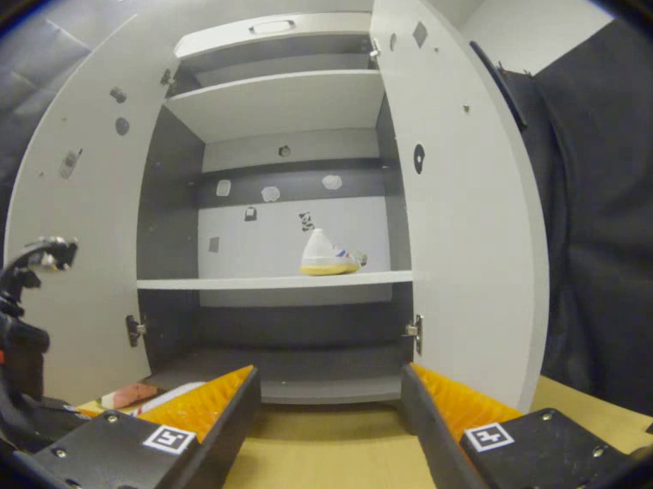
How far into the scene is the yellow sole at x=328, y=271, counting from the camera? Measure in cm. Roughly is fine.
40 cm

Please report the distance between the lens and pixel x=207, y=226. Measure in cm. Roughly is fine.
69 cm

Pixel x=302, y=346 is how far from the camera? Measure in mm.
586 mm

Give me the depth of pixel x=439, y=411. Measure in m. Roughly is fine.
0.09 m

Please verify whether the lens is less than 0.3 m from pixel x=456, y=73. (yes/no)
yes

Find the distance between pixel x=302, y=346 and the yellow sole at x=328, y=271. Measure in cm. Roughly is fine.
29 cm

